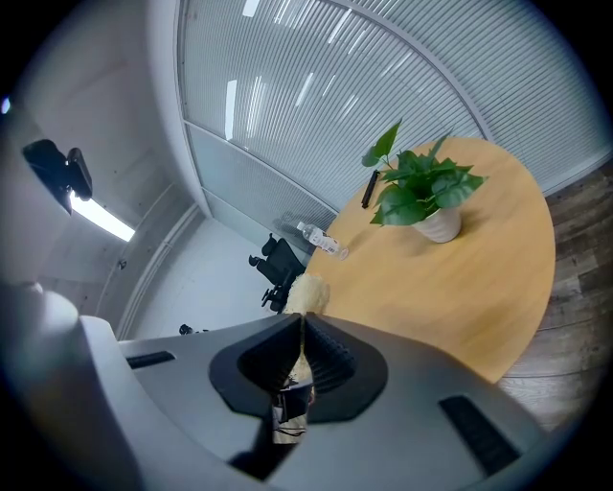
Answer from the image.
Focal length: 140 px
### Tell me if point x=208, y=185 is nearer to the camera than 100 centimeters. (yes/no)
No.

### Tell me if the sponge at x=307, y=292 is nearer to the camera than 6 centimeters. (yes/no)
No.

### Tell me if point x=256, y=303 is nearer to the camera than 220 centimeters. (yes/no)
No.

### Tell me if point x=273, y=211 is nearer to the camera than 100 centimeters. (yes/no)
No.

